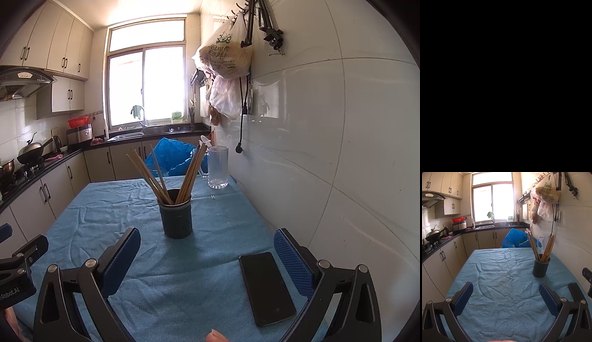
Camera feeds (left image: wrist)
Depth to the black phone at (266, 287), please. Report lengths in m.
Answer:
Somewhere near 0.237 meters.
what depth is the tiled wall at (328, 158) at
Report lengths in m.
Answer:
I'd estimate 0.297 meters.
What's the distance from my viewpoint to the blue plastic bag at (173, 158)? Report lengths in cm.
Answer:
Around 96.7 centimeters.
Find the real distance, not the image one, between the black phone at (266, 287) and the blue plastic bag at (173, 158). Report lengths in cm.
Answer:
The distance is about 86.4 centimeters.
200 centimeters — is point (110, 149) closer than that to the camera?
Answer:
yes
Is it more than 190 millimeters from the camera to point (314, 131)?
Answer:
yes
